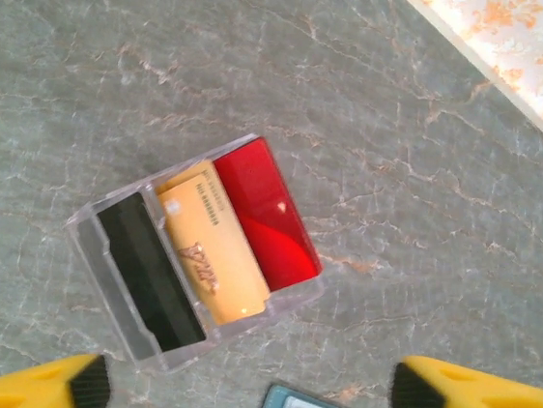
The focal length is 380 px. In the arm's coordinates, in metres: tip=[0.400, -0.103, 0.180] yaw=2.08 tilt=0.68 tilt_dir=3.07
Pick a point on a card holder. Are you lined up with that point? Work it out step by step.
Card holder: pixel (165, 328)
Where the gripper would land if lowered vertically: (160, 317)
Error right in the picture: about 0.002 m
Error up in the picture: about -0.006 m
Picture right, in the arm's axes = (cos(yaw), sin(yaw)) = (cos(2.08), sin(2.08)) = (-0.487, 0.873)
Picture up, in the arm's axes = (-sin(yaw), cos(yaw)) = (-0.873, -0.487)
Move = error right * picture right + error up * picture up = 0.002 * (-0.487, 0.873) + (-0.006) * (-0.873, -0.487) = (0.004, 0.005) m
Target = tip + move = (0.400, -0.103) + (0.004, 0.005) = (0.404, -0.098) m
Distance to move = sqrt(0.004^2 + 0.005^2) = 0.006 m
Lined up (within 0.02 m)? 0.006 < 0.02, so yes
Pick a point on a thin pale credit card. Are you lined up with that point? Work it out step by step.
Thin pale credit card: pixel (204, 229)
Where the gripper would land if lowered vertically: (160, 317)
Error right in the picture: about 0.023 m
Error up in the picture: about 0.049 m
Picture right, in the arm's axes = (cos(yaw), sin(yaw)) = (cos(2.08), sin(2.08)) = (-0.487, 0.873)
Picture up, in the arm's axes = (-sin(yaw), cos(yaw)) = (-0.873, -0.487)
Move = error right * picture right + error up * picture up = 0.023 * (-0.487, 0.873) + 0.049 * (-0.873, -0.487) = (-0.054, -0.004) m
Target = tip + move = (0.400, -0.103) + (-0.054, -0.004) = (0.346, -0.107) m
Distance to move = sqrt((-0.054)^2 + (-0.004)^2) = 0.054 m
Lined up (within 0.02 m)? 0.054 >= 0.02, so no
